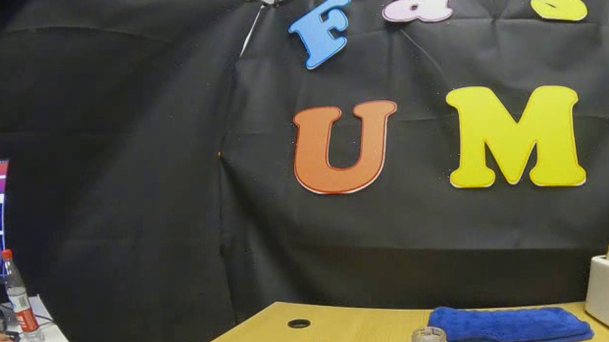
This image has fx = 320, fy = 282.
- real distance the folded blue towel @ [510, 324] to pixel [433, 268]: 24 centimetres
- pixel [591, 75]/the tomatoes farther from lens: not visible
